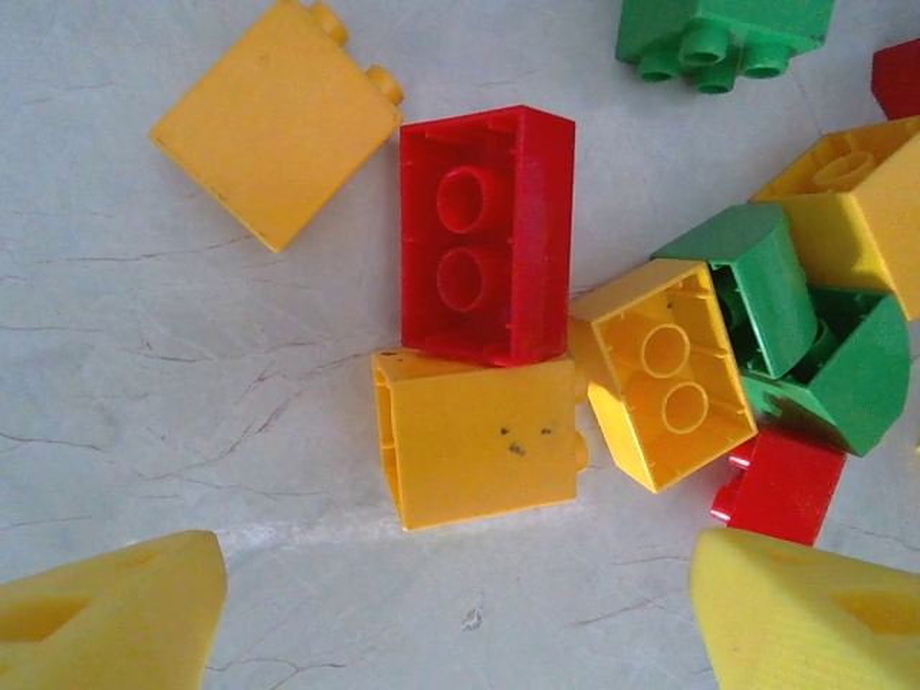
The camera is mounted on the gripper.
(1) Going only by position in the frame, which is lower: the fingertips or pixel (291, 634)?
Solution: In the frame, pixel (291, 634) appears lower than the fingertips.
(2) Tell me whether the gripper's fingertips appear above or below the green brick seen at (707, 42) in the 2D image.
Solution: The gripper's fingertips appear below the green brick seen at (707, 42) in the 2D image.
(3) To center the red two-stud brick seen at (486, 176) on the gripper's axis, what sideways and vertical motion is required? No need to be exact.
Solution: To line the gripper up with the red two-stud brick seen at (486, 176) in its own frame, it should move 1 cm to the right and 5 cm up.
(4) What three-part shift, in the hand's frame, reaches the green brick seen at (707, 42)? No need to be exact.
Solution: Shift 5 cm to the right, 8 cm up and 6 cm forward.
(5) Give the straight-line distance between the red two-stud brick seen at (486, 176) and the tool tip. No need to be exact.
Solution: Estimated at 7 cm.
